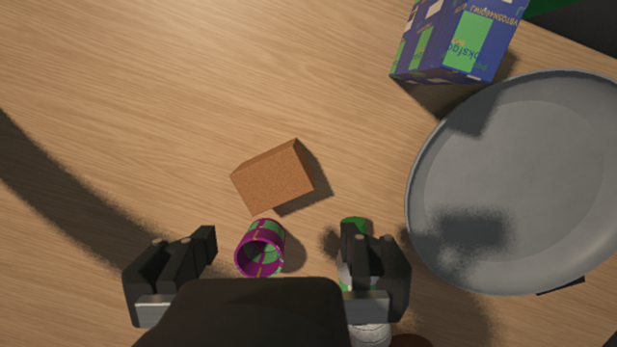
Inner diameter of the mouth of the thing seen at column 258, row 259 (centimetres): 5.0 cm
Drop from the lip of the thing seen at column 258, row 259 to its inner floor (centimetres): 4.9 cm
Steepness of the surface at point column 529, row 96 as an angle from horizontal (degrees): 21°
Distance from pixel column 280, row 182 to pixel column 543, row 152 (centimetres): 30.4 cm
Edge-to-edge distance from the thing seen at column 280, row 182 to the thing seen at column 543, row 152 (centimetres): 10.3 cm
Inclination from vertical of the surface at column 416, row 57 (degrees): 0°
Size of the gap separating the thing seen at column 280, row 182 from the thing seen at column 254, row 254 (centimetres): 2.5 cm
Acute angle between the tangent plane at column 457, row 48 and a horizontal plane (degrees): 0°
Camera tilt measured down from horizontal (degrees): 72°
